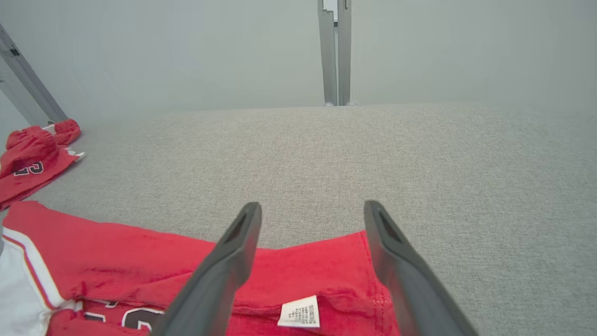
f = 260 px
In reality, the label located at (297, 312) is 3 cm wide.
